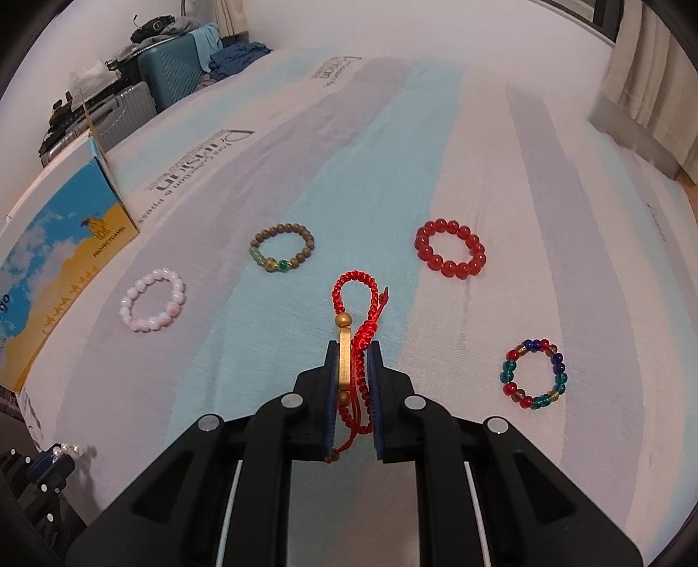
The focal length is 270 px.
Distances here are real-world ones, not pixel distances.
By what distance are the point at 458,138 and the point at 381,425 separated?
49.1cm

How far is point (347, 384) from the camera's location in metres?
0.110

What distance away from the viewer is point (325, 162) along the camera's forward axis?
1.103 feet

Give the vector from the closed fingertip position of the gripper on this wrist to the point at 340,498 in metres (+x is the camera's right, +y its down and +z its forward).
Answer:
(-0.011, 0.099, 0.001)

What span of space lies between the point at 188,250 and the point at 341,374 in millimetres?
221

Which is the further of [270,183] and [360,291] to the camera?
[270,183]

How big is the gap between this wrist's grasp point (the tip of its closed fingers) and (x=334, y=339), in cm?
6.6

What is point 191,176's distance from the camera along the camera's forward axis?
32.0 cm

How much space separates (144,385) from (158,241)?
165mm

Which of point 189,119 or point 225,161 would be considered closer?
point 225,161

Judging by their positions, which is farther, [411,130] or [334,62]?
[334,62]

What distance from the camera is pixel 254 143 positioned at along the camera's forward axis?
14.70 inches

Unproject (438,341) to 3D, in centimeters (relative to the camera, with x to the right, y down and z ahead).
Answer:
(6.3, 4.4, 19.5)

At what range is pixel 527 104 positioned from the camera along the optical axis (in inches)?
21.94

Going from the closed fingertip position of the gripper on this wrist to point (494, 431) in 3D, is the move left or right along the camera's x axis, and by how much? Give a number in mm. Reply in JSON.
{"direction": "right", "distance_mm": 40}

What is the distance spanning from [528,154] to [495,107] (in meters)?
0.237

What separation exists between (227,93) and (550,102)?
1.062 meters

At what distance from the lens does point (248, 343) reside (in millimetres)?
188

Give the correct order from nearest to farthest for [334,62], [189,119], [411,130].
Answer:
1. [411,130]
2. [189,119]
3. [334,62]

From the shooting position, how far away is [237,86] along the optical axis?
604 mm

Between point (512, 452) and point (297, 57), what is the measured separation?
1103 millimetres

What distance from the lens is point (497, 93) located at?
1.895 ft

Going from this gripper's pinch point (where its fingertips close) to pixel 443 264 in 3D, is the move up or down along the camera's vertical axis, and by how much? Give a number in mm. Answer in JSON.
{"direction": "up", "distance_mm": 54}

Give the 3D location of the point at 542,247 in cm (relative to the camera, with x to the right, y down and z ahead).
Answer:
(22.5, -4.5, 26.6)

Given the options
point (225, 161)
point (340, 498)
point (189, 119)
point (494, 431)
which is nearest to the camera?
point (494, 431)

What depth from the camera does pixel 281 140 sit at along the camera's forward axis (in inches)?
14.85

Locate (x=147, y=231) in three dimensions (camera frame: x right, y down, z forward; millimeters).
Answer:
(-255, -65, 251)
